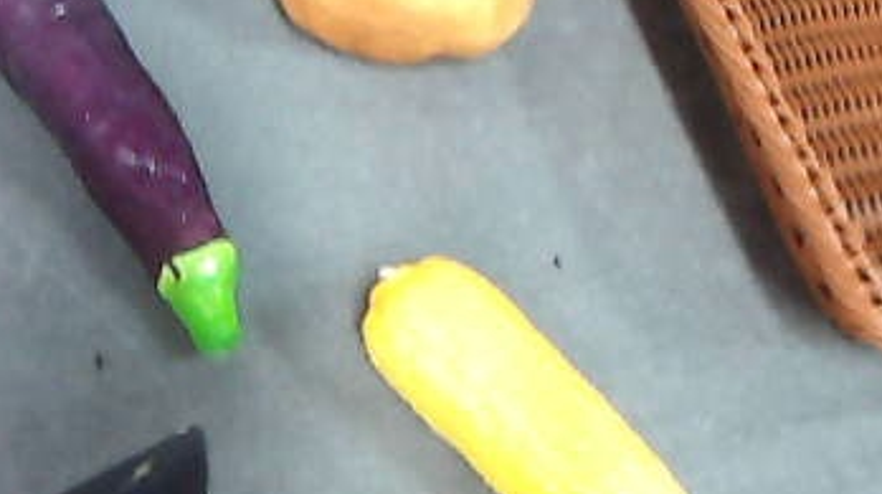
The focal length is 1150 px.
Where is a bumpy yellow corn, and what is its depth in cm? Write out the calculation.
Location: (452, 343)
Edge pixels: (495, 490), (598, 392)
Apparent size = sqrt((598 - 495)**2 + (490 - 392)**2) = 142 px
Physical size ~ 4.0 cm
Depth = focal length * physical size / apparent size = 1150 * 4.0 / 142 = 32.4 cm
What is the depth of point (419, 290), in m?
0.34
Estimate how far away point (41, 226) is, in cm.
35.1
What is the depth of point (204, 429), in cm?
33.6
